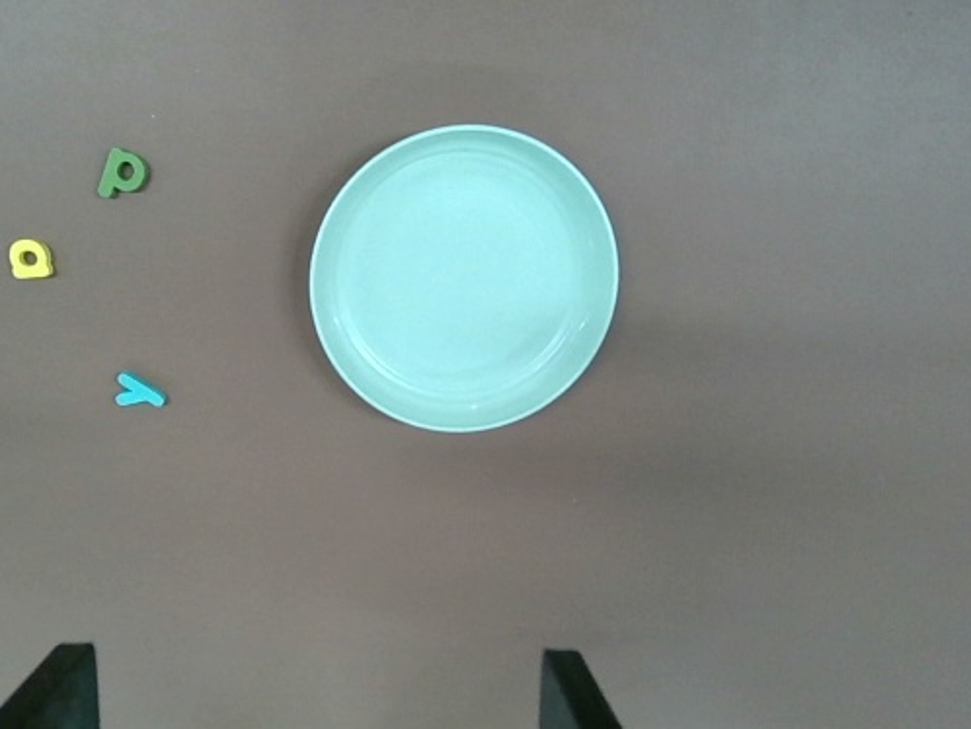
1. Before I do anything, I need to know how wide the blue plate is. No need to be exact.
20cm.
